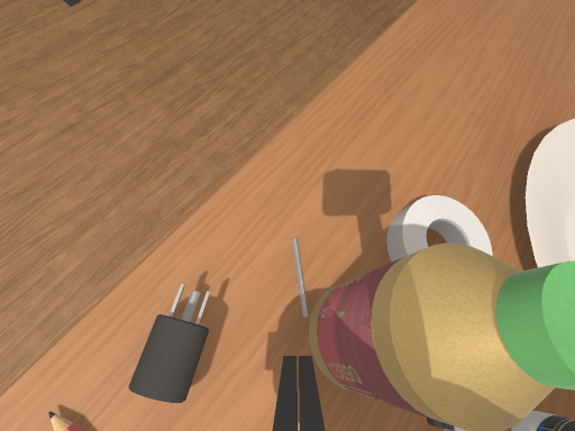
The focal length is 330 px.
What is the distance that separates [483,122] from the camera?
0.938 ft

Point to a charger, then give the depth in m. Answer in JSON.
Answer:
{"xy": [171, 354], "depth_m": 0.140}

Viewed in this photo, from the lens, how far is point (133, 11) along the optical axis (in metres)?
1.334

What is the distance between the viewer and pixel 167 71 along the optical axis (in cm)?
127.4

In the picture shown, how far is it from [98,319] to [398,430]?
17.1 centimetres

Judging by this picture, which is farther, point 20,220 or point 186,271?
point 20,220

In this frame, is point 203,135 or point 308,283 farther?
point 203,135

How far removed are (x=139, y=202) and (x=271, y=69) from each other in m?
0.787

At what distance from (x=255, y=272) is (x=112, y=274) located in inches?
37.09

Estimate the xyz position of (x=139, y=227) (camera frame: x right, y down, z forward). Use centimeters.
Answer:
(-47.0, 3.7, 104.4)

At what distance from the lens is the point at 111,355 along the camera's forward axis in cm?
16.2

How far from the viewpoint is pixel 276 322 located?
7.32 inches

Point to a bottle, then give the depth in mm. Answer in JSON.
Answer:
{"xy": [450, 336], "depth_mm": 94}

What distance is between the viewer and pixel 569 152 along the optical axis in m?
0.277

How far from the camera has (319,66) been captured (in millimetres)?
1472

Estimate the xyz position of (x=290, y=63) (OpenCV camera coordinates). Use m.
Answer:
(0.012, -0.666, 1.438)

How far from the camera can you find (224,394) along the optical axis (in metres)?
0.167

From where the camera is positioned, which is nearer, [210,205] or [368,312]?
[368,312]

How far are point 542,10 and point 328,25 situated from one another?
1.388 m
